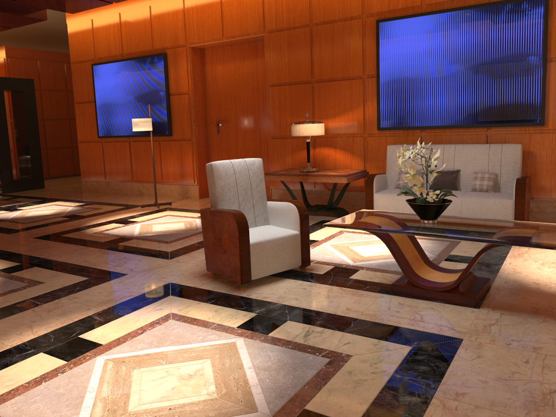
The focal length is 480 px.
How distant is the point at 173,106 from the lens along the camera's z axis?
854 cm

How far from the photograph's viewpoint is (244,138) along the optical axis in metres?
8.27

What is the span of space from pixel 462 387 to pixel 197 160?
678 cm

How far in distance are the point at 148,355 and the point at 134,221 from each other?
4.24 m

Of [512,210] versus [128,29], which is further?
[128,29]

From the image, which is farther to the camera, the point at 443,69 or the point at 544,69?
the point at 443,69

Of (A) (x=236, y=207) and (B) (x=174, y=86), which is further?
(B) (x=174, y=86)

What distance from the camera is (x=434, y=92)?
240 inches

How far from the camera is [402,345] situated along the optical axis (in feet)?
8.86

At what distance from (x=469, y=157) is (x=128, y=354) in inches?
179

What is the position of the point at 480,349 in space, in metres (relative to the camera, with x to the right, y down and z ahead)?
(1.10, 0.87, 2.61)

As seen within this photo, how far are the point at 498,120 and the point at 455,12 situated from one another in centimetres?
141

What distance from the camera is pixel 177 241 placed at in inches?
213

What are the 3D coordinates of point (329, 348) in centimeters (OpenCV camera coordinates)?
(29, 89, 269)

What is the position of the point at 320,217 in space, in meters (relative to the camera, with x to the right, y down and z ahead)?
(0.57, 0.38, 6.48)

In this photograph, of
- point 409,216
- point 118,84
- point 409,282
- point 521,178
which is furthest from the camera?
point 118,84

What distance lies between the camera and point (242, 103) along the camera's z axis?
26.9ft

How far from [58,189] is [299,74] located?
6.65 meters

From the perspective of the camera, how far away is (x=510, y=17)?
18.2 feet

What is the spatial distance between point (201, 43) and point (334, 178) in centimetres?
363

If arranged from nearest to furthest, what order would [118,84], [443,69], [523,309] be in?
1. [523,309]
2. [443,69]
3. [118,84]

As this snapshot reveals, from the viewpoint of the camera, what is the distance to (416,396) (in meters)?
2.19

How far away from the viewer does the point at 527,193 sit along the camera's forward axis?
5222 mm
